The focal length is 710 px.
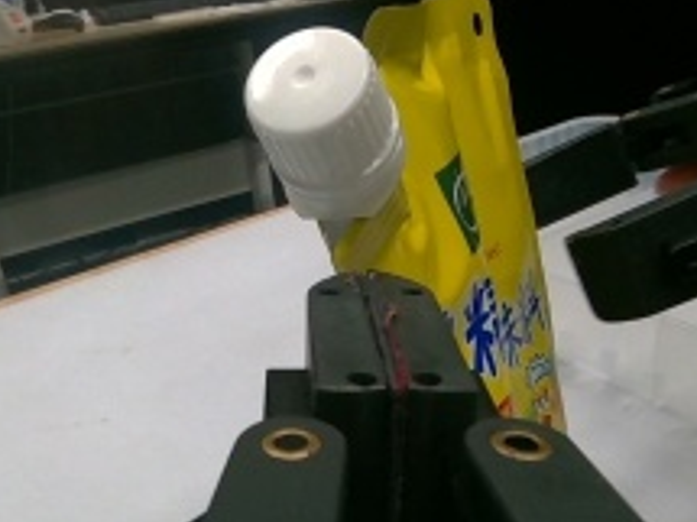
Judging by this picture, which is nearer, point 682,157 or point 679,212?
point 679,212

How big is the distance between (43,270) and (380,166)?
5.937 ft

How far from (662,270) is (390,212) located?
2.71 inches

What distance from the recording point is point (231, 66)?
6.031 ft

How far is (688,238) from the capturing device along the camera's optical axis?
16.4cm

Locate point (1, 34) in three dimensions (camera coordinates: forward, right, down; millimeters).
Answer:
(1246, -630, -411)

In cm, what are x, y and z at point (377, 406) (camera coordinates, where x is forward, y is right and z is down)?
(8.1, 0.3, 1.7)

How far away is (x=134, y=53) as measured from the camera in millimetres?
1246

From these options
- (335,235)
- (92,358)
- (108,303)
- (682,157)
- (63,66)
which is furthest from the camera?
(63,66)

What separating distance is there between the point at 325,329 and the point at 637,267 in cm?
9.7

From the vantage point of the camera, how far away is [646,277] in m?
0.17

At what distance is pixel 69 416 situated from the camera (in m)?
0.37

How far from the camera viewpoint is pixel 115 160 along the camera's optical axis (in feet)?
5.76

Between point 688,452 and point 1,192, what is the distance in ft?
5.49

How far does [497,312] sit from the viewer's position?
0.555 ft

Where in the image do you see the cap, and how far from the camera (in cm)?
(325, 124), 11.8 cm

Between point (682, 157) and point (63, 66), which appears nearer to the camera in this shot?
point (682, 157)

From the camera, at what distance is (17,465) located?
0.33 meters
